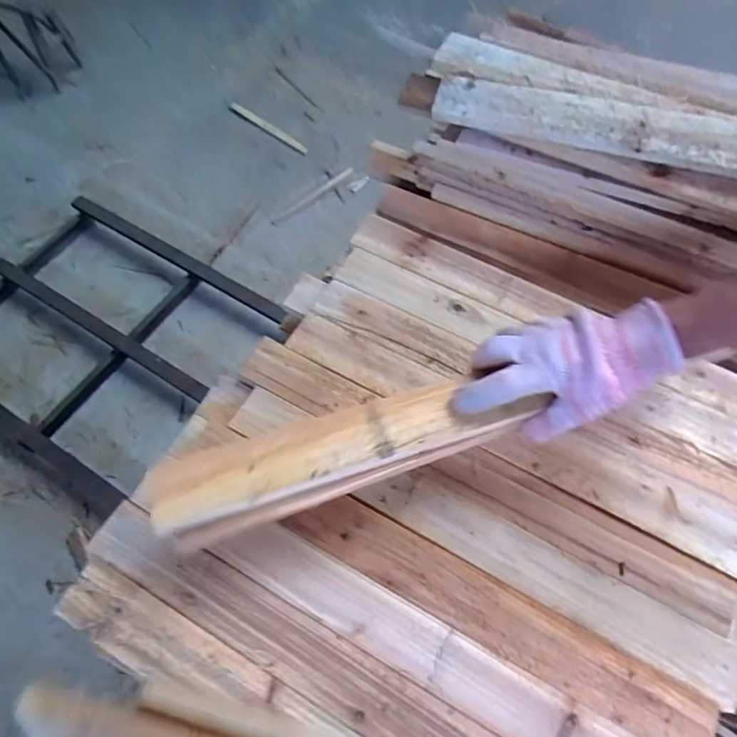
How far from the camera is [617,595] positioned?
1.533ft

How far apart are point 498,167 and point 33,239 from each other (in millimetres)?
2231

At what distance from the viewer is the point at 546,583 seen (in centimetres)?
47.1

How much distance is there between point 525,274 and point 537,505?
276mm

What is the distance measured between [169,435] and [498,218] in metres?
1.679

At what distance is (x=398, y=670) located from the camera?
44.0 centimetres

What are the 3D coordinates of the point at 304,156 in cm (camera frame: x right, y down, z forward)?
(-33.0, -109.7, 275.1)

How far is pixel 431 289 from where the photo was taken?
61.5 centimetres

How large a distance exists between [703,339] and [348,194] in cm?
228.4

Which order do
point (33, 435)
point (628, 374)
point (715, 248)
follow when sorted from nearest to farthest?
point (628, 374)
point (715, 248)
point (33, 435)

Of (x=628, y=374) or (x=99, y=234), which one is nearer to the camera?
(x=628, y=374)

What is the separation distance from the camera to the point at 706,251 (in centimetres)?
58.8

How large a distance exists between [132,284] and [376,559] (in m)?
2.043

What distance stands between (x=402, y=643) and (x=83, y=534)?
1.667m

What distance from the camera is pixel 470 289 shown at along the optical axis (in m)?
0.617

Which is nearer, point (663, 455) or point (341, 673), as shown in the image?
point (341, 673)

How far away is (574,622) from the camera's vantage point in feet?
1.499

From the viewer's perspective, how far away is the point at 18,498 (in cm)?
183.2

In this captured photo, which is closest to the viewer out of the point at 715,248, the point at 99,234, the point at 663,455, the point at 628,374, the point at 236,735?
the point at 236,735

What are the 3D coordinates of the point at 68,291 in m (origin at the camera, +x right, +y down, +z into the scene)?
(-1.214, -0.310, 2.154)

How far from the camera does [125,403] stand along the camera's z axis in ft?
6.553

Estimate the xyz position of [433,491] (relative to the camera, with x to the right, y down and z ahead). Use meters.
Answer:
(0.061, 0.117, 0.506)
